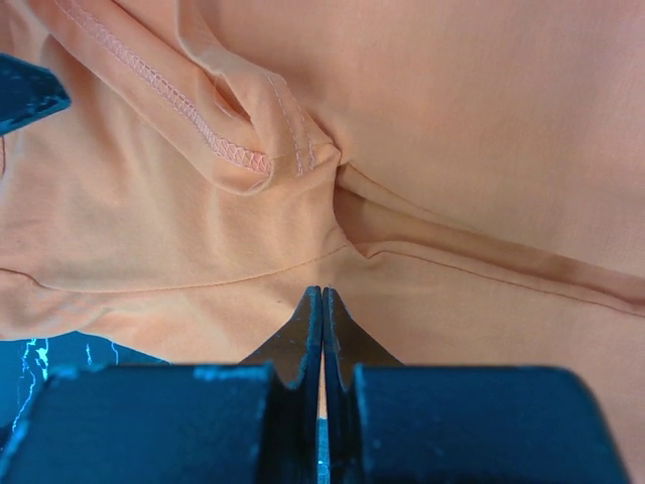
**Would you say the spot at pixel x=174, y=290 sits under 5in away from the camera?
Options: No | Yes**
No

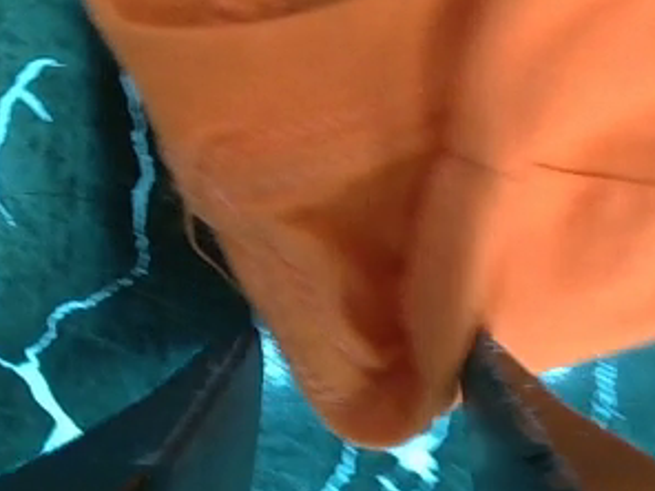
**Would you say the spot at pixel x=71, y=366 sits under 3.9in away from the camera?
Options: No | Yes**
No

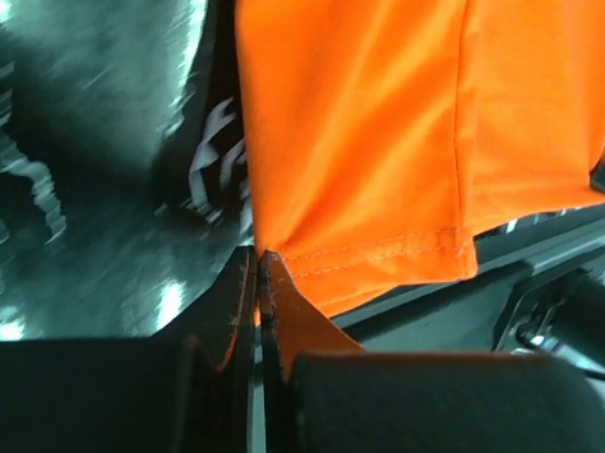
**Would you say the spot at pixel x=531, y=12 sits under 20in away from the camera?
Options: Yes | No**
Yes

